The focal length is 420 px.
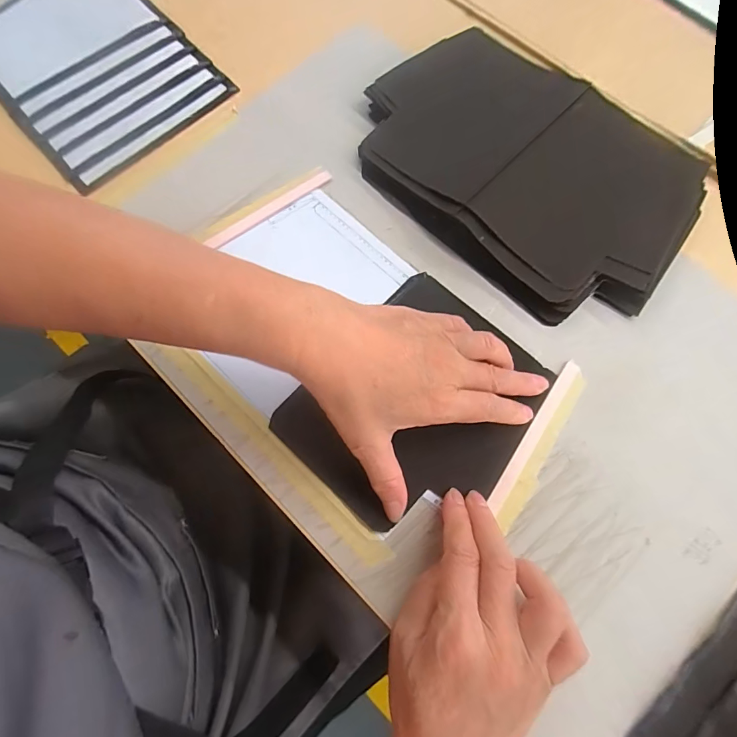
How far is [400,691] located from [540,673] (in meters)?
0.08

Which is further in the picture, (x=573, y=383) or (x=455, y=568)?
(x=573, y=383)

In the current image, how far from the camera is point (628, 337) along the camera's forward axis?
1.060 feet

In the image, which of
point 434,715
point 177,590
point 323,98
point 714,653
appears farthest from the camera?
point 323,98

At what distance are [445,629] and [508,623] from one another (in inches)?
1.38

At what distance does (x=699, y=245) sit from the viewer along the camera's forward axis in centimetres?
34.2

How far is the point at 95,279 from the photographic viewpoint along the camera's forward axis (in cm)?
19.7

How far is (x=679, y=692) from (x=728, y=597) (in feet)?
0.22

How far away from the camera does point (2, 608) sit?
0.18 m

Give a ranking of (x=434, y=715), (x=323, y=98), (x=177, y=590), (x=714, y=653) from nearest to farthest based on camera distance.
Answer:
(x=434, y=715) < (x=714, y=653) < (x=177, y=590) < (x=323, y=98)

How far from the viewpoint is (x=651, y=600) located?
0.884ft

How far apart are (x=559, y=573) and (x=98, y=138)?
50.3cm

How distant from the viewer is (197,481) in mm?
433

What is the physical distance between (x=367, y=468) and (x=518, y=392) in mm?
121

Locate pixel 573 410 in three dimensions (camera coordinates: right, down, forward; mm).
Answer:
(151, 31, 306)

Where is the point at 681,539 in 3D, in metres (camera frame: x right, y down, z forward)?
(0.212, 0.116, 0.282)

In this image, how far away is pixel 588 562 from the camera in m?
0.28

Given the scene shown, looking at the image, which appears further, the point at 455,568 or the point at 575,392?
the point at 575,392

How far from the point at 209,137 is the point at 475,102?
23.7 centimetres

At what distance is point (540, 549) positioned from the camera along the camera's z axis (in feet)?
0.92

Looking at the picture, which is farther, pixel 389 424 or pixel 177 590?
pixel 177 590

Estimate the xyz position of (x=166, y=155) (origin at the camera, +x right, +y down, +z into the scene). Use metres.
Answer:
(-0.180, -0.190, 0.372)

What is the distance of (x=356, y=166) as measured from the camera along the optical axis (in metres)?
0.37
